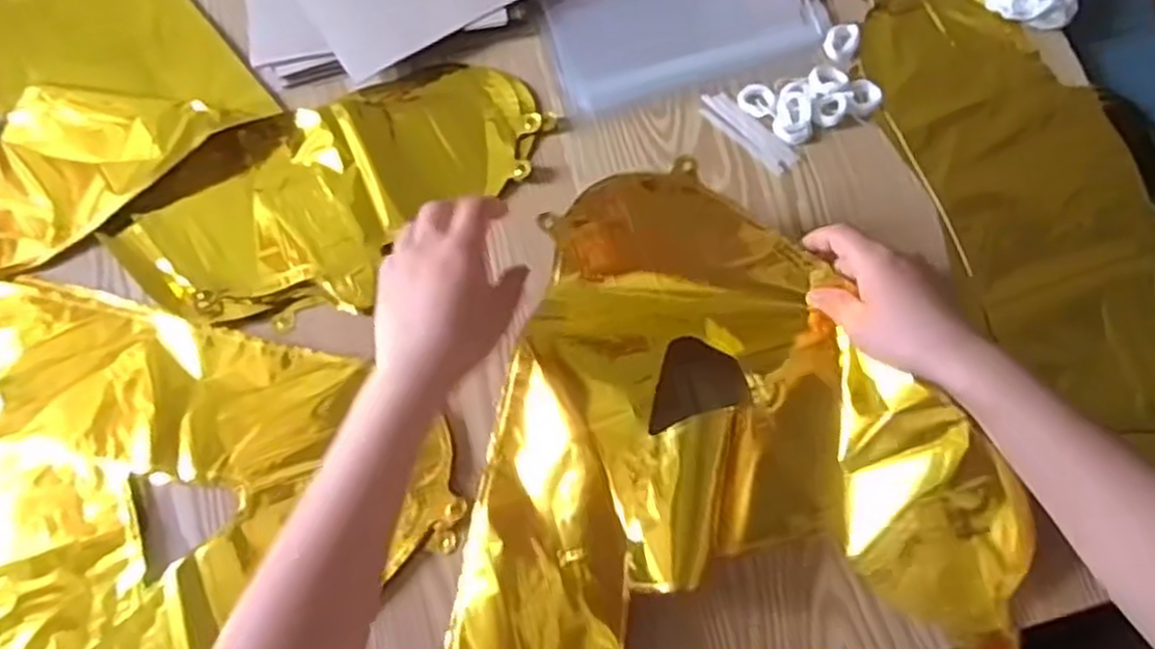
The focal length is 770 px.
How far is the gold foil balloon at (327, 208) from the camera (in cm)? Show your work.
Endpoints: (115, 257), (554, 119)
Actual size ≈ 32.5 cm
Apparent size = √((554 - 115)² + (257 - 119)²) = 460 px
Distance from the camera = focal length × actual size / apparent size = 770 × 32.5 / 460 = 54.4 cm
